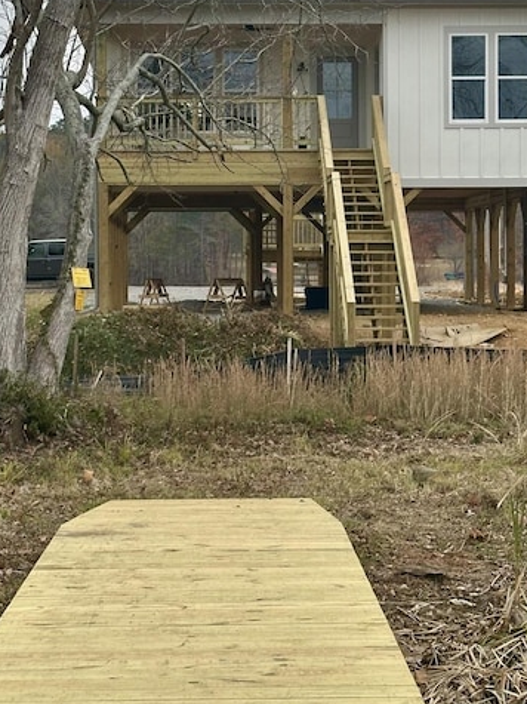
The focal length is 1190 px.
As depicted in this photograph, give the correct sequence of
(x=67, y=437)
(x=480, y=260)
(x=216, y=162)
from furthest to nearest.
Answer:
(x=480, y=260) > (x=216, y=162) > (x=67, y=437)

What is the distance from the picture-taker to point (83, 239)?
9.92 meters

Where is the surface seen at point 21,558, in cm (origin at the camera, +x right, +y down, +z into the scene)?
(-116, 98, 574)

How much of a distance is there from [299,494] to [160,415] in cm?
235

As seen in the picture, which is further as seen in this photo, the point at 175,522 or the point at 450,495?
the point at 450,495

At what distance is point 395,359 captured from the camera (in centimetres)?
1010

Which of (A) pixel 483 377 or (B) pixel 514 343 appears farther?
(B) pixel 514 343

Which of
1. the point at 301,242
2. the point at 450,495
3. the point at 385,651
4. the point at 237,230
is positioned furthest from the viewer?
the point at 237,230

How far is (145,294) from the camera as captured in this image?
2429cm

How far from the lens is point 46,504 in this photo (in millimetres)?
6936

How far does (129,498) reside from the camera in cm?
700

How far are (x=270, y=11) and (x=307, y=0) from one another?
172cm

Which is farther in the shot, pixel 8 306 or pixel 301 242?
pixel 301 242

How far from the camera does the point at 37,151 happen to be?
29.9ft

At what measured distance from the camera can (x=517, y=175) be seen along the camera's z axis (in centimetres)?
1796

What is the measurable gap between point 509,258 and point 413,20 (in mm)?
6063

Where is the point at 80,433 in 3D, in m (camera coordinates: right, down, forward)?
(-1.35, 0.60, 8.84)

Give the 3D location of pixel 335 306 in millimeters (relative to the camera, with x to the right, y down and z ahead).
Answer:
(908, -584, 15141)

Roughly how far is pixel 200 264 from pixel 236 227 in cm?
229

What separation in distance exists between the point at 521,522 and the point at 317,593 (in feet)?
8.18

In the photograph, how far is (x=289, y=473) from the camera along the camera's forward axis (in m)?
7.86

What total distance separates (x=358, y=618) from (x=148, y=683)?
32.1 inches

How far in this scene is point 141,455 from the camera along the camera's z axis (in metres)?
8.46
